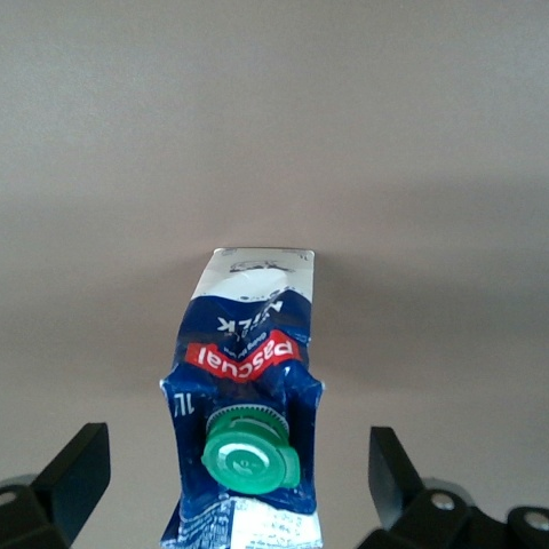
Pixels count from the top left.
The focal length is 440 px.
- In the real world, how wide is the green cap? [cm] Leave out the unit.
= 3.1
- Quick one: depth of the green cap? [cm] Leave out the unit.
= 15.0
